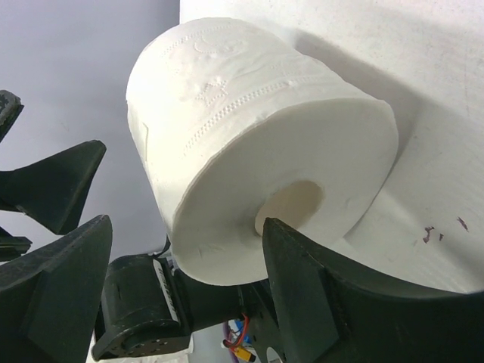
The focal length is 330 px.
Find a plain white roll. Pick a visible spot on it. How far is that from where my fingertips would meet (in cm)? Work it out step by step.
Where the fingertips would meet: at (186, 221), depth ≈ 14.9 cm
Plain white roll: at (252, 126), depth ≈ 10.4 cm
Forward = object depth - fingertip depth = 10.4 - 14.9 = -4.5 cm
Right of the fingertips ≈ 2.2 cm
Down from the fingertips ≈ -3.5 cm
Straight-line distance = sqrt(forward^2 + right^2 + down^2) = sqrt((-4.5)^2 + 2.2^2 + (-3.5)^2) = 6.1 cm
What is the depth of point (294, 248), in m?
0.104
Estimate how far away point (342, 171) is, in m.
0.133
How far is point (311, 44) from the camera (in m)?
0.189
